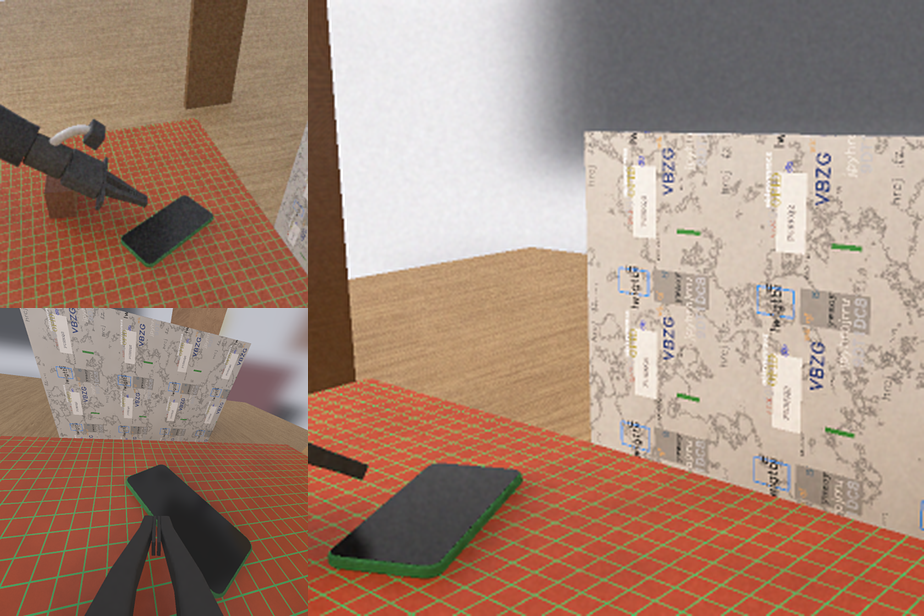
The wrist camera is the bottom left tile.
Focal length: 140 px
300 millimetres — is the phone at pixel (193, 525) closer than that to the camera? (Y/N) Y.
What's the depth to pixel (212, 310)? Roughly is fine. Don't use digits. Eight hundred ninety-three millimetres.
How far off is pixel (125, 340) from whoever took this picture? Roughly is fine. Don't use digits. Four hundred forty-three millimetres.
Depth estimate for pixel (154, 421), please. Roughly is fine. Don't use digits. Six hundred thirty-five millimetres.
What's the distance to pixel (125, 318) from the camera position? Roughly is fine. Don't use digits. Four hundred twelve millimetres.
